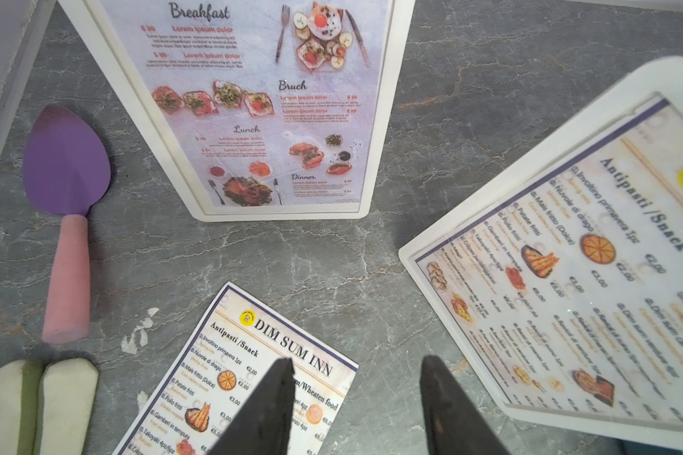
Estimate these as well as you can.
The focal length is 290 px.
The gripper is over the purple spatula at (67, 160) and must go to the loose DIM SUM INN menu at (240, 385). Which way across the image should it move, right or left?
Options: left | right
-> right
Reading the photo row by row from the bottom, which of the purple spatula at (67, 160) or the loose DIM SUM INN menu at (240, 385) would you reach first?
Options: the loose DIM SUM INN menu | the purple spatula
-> the loose DIM SUM INN menu
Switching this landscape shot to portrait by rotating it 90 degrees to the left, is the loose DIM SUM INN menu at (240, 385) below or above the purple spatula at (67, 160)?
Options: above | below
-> above
